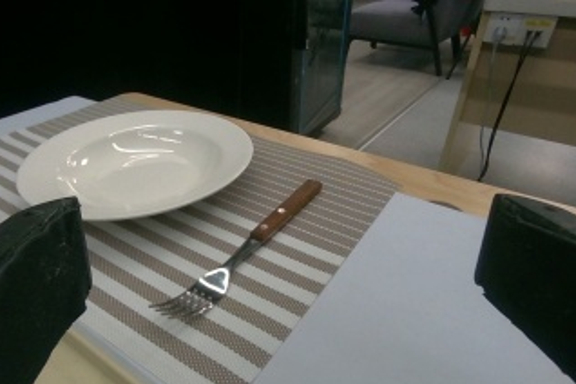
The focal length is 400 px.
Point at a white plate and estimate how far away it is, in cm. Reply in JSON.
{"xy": [138, 162], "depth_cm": 41.5}
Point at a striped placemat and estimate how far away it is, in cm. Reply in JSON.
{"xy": [209, 352], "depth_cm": 23.4}
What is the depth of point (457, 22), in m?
2.85
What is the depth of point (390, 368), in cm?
22.4
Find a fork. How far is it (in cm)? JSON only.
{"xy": [198, 299], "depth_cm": 26.8}
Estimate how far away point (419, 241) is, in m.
0.32
